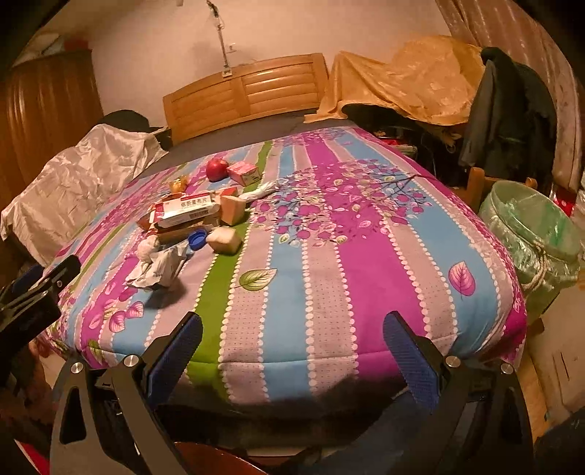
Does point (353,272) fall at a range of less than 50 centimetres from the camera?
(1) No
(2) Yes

2

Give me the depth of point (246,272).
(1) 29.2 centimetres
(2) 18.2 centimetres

1

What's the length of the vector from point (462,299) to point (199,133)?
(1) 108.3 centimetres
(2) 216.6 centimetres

2

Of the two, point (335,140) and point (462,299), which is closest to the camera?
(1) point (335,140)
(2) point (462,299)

2

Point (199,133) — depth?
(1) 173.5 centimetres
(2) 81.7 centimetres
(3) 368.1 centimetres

1

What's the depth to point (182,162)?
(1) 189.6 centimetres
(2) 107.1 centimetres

2

